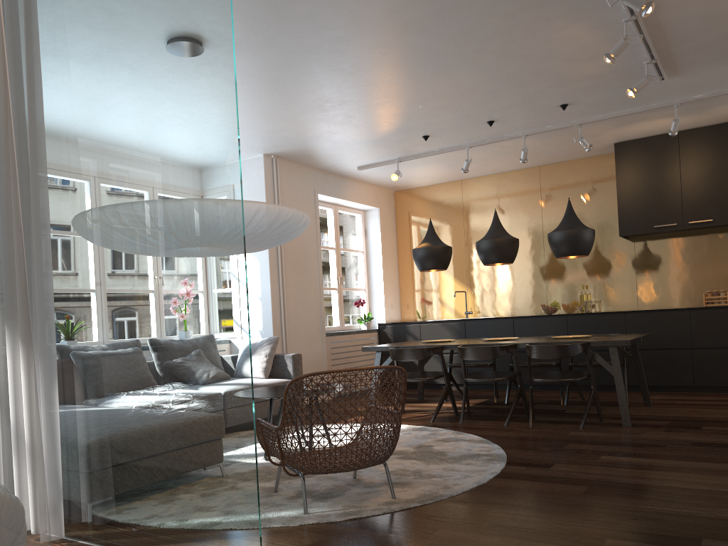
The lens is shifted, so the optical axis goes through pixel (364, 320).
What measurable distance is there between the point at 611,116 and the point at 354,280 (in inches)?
1976

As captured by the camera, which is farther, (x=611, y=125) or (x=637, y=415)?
(x=611, y=125)

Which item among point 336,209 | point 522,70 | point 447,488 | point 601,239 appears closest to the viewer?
point 447,488

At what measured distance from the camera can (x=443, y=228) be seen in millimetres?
8759

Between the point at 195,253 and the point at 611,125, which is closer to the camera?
the point at 195,253

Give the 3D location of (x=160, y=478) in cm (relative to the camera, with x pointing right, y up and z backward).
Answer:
(-84, -65, -258)

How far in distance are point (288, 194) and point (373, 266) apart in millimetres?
2117

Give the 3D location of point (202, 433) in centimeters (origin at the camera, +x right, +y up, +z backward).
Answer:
(-63, -44, -244)

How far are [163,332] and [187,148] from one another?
0.73m

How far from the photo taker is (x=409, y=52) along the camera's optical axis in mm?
4383

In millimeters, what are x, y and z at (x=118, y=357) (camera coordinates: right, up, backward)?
(-1056, -162, -2703)

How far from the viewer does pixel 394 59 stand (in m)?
4.48

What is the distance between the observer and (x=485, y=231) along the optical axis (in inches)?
332

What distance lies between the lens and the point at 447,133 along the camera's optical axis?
6.37m

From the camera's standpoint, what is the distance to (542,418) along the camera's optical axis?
5512mm

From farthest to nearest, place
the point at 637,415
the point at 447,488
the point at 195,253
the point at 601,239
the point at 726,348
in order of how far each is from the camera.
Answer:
the point at 601,239 → the point at 726,348 → the point at 637,415 → the point at 447,488 → the point at 195,253

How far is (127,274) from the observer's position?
8.71ft

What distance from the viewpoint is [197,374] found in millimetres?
2445

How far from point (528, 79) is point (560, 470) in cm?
310

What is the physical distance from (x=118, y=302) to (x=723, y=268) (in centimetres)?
662

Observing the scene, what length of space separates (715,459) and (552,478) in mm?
1069

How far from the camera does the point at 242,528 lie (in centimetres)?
234

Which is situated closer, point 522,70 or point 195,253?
point 195,253
